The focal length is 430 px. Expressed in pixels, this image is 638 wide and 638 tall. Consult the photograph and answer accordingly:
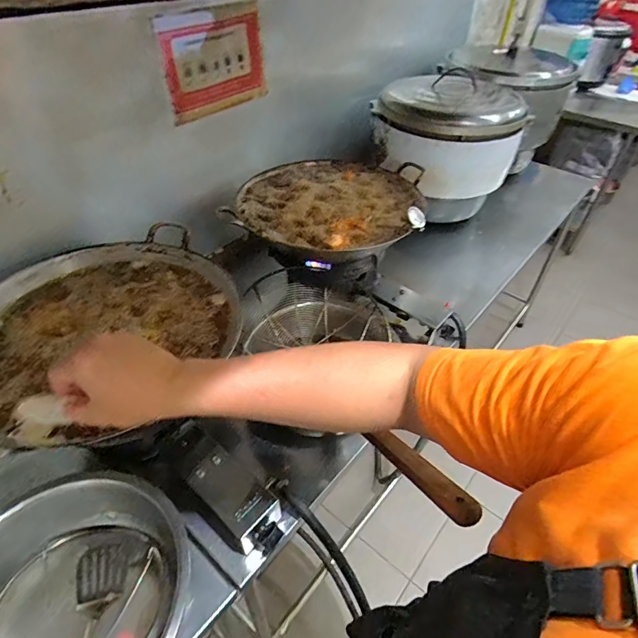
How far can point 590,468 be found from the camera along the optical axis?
25.3 centimetres

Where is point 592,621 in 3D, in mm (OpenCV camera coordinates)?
(136, 150, 212)

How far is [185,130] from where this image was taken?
3.387ft

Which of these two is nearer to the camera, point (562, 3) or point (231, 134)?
point (231, 134)

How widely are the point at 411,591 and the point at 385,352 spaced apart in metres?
1.261

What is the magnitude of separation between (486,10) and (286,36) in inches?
50.63

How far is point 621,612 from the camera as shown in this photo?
204 millimetres

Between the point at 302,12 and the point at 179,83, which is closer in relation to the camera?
the point at 179,83

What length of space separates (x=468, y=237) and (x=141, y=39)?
106.2cm

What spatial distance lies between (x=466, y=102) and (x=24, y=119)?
3.692 feet

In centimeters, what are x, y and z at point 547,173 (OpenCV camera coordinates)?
(90.3, -57.7, 168.9)

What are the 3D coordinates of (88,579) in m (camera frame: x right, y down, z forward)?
(-0.364, 0.411, 0.674)

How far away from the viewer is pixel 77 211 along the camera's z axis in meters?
0.910

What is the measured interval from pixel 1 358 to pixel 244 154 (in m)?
0.804

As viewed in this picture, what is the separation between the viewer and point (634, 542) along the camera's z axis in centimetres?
21.9

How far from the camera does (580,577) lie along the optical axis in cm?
23.0

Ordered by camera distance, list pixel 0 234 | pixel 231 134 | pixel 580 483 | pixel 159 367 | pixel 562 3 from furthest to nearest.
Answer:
pixel 562 3 → pixel 231 134 → pixel 0 234 → pixel 159 367 → pixel 580 483

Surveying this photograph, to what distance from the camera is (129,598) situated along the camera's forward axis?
25.49 inches

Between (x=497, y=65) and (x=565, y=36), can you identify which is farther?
(x=565, y=36)

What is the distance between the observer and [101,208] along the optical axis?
3.114 feet

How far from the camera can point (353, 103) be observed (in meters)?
1.389

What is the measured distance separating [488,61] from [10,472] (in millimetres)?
1901

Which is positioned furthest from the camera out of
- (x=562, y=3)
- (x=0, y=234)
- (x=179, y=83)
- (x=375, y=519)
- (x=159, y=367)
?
(x=562, y=3)
